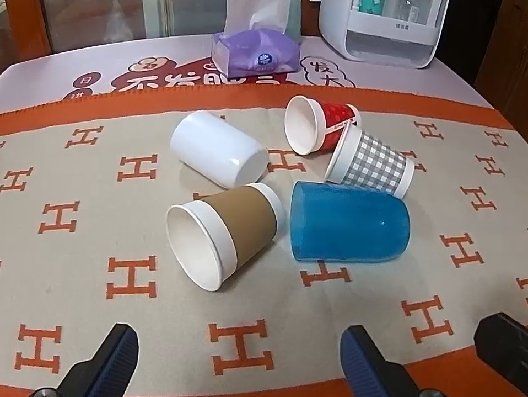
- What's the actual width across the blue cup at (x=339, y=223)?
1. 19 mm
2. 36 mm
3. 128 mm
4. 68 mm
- 4
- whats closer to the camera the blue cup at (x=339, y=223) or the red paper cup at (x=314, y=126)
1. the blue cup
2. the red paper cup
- 1
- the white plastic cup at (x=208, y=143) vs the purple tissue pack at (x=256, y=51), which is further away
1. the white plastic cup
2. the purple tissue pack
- 2
